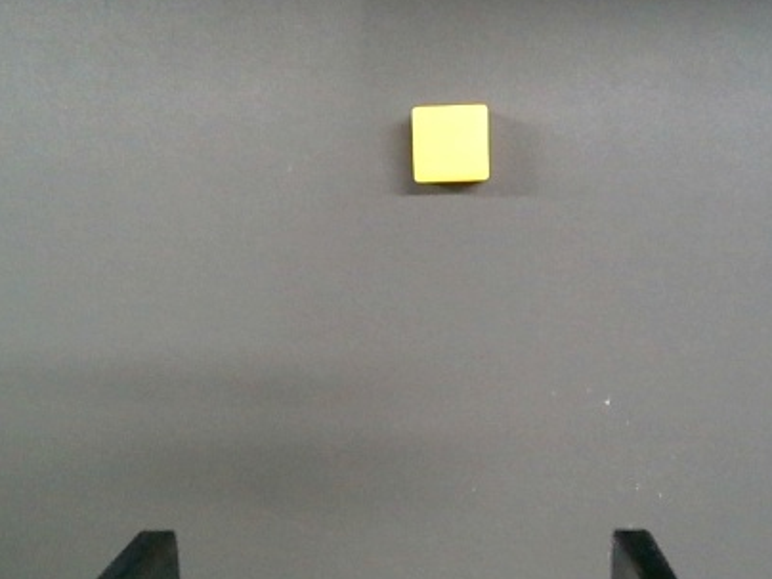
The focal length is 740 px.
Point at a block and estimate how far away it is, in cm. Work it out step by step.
Location: (451, 144)
Opposite edges: (413, 144), (490, 144)
Span in the image = 490 - 413 = 77 px
Physical span: about 5.1 cm
Distance = focal length * physical span / span in the image = 740 * 5.1 / 77 = 49.0 cm
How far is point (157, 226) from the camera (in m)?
0.558
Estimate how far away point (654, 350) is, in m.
0.557
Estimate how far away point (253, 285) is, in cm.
56.2
